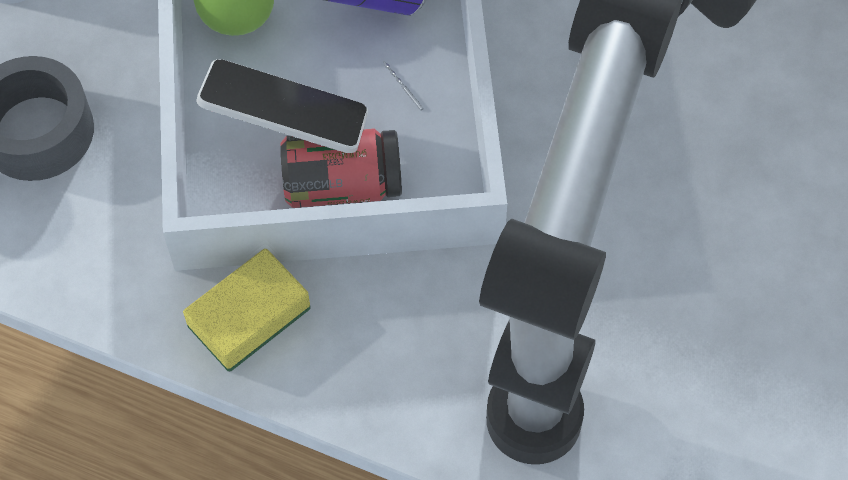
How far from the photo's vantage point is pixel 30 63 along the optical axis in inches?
61.63

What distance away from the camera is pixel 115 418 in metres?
2.426

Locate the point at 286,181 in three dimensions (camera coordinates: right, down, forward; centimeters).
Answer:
(-12.3, -5.2, 149.5)

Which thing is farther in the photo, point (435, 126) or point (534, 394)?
point (435, 126)

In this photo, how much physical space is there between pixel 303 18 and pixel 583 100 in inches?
20.28

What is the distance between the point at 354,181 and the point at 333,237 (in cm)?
5.4

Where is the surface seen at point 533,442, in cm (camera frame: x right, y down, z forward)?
(9.2, 16.9, 140.4)

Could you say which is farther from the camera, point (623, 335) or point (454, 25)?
point (454, 25)

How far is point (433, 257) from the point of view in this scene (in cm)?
152.3

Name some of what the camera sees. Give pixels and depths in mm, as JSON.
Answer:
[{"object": "sponge", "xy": [247, 309], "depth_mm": 1464}, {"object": "jar", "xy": [341, 171], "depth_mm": 1493}]

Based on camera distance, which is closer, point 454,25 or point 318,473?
point 454,25

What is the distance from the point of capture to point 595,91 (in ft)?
3.934

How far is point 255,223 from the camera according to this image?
1.456 meters

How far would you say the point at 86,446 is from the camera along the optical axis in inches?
94.75

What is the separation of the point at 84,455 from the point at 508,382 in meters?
1.230

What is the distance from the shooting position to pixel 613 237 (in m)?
1.532

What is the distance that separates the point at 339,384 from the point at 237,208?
19.9cm

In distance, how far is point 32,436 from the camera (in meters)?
2.414
